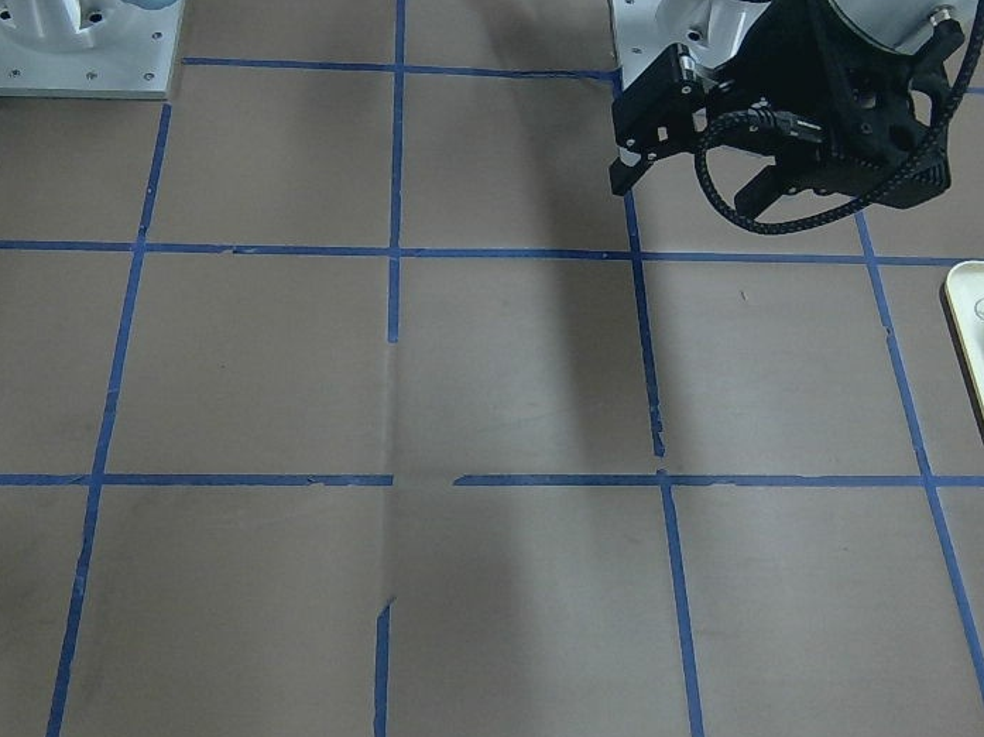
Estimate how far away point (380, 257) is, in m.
0.967
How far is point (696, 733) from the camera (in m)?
0.761
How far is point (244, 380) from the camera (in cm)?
89.9
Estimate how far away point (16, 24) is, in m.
1.052
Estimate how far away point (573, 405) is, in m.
0.893
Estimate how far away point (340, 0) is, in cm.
114.0
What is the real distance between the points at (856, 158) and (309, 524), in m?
0.547
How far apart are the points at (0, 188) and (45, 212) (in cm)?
5.9
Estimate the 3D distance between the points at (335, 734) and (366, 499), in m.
0.188
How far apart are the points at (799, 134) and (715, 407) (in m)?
0.490
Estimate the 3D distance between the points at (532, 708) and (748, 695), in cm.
17.2
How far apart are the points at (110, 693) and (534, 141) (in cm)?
66.0
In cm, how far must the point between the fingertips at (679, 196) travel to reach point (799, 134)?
17.6
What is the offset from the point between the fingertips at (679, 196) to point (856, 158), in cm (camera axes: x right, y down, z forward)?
4.3, 0.7, -17.3
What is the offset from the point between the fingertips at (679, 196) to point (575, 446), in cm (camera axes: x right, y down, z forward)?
-3.8, 18.6, 25.8
